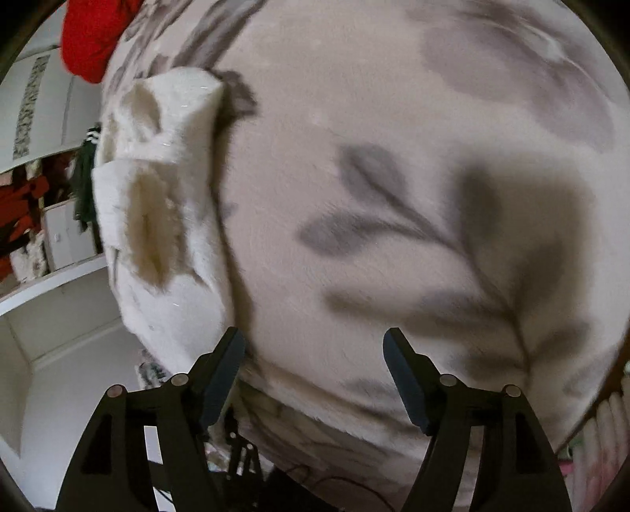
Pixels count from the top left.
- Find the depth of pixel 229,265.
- about 24.2 cm
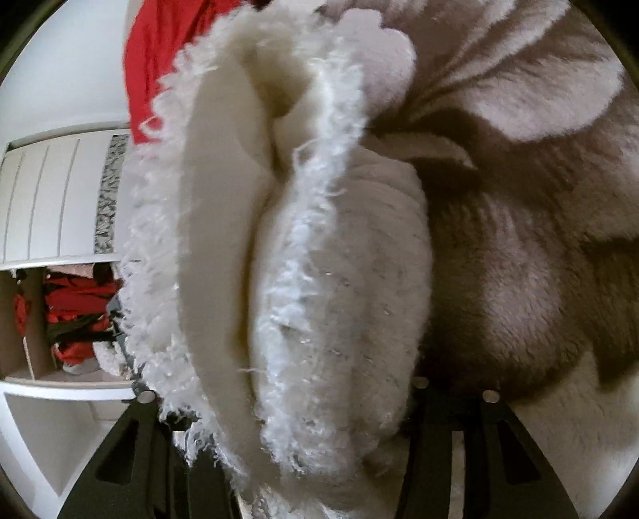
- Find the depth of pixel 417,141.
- about 11.1 cm
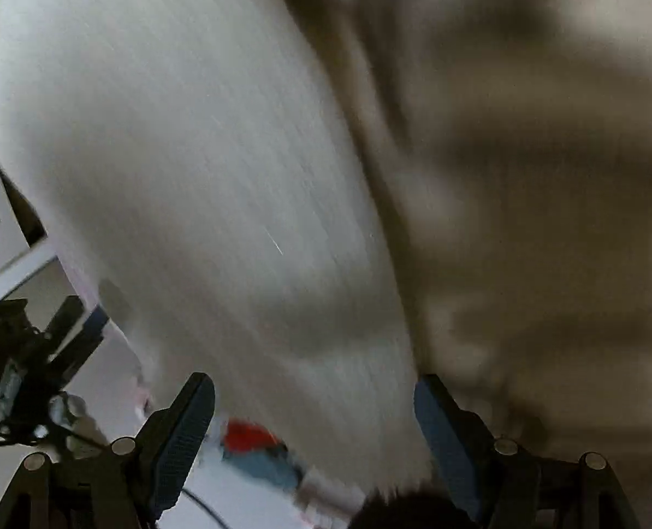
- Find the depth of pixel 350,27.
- about 9.5 cm
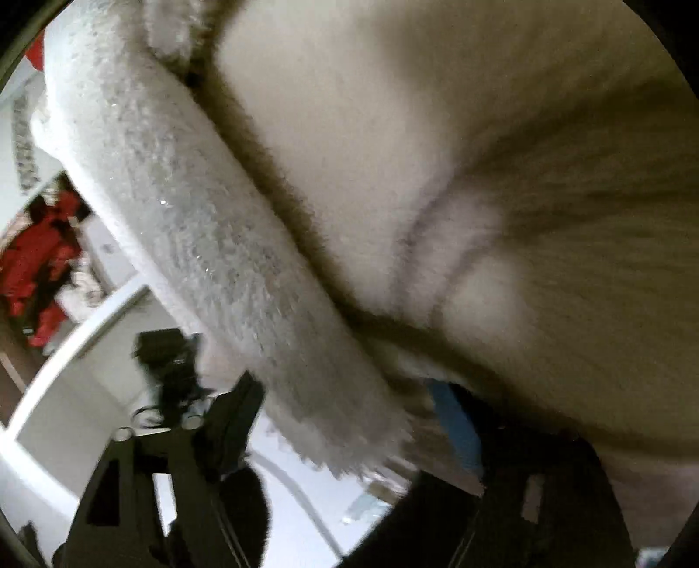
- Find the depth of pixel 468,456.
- about 7.8 cm
